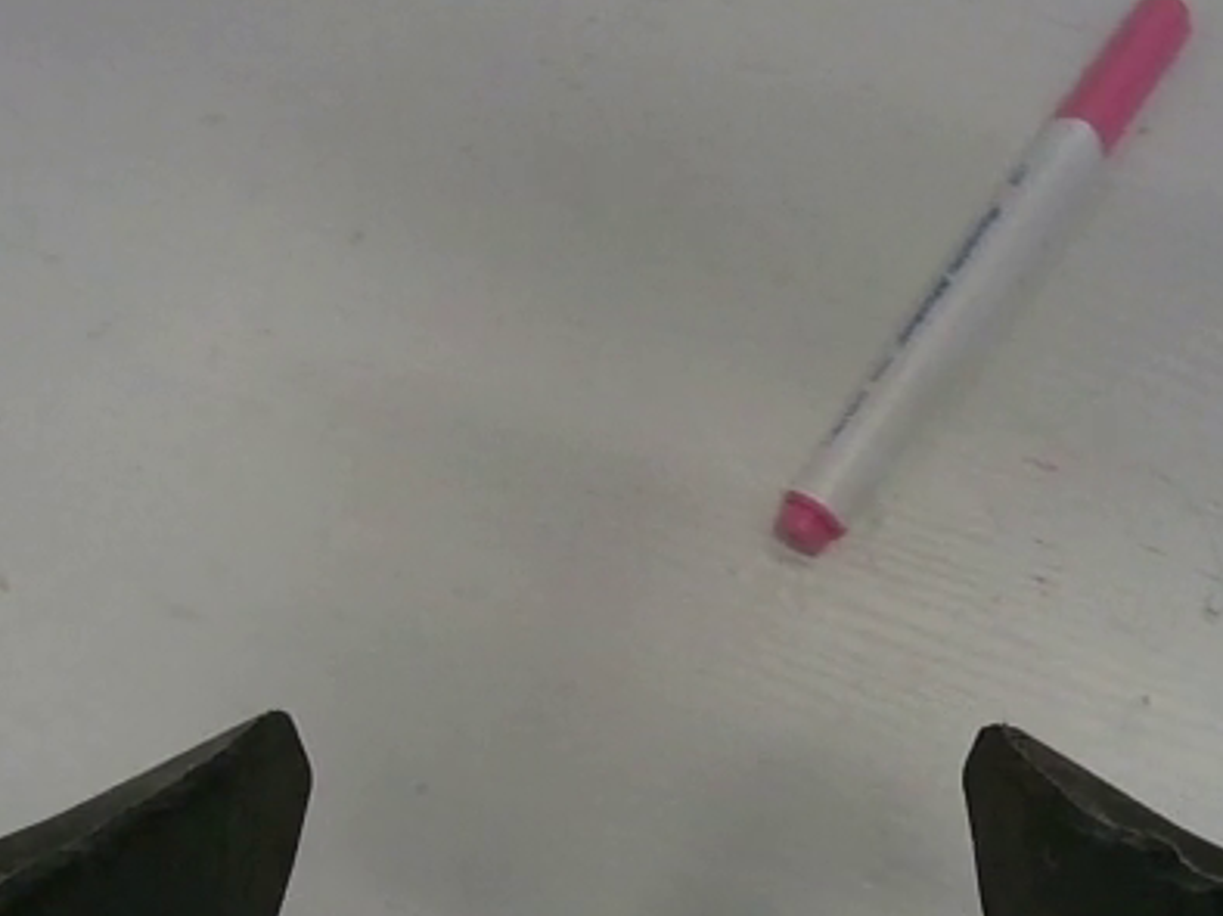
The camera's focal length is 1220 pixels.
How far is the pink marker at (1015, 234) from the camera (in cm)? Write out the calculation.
Real span: about 12.4 cm
Opposite edges: (795, 547), (1180, 2)
Apparent span = sqrt((1180 - 795)^2 + (547 - 2)^2) = 667 px
Distance = focal length * real span / apparent span = 1220 * 12.4 / 667 = 22.7 cm
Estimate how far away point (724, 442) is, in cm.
23.2
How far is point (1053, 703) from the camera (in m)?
0.221
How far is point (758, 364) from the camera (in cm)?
23.2
